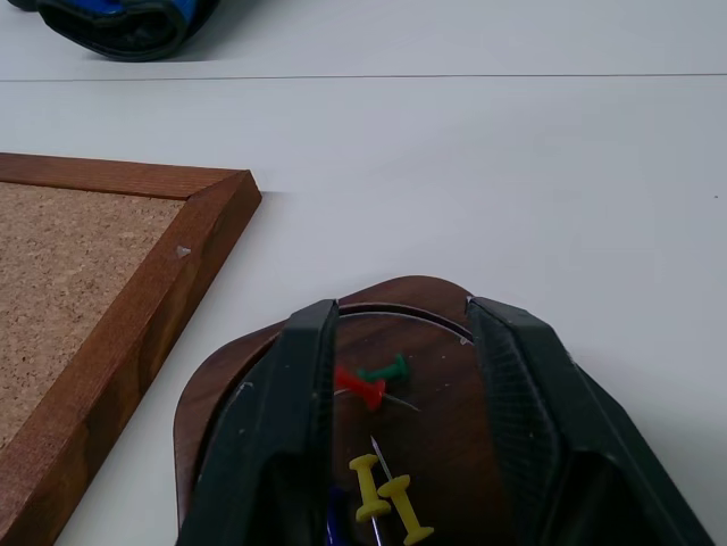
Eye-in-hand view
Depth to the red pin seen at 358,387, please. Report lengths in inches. Roughly 4.7 inches.
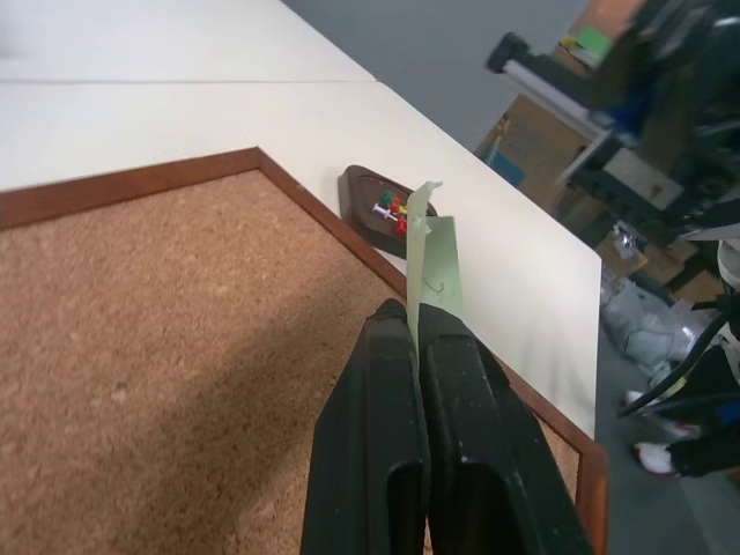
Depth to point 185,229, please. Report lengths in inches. Roughly 8.6 inches.
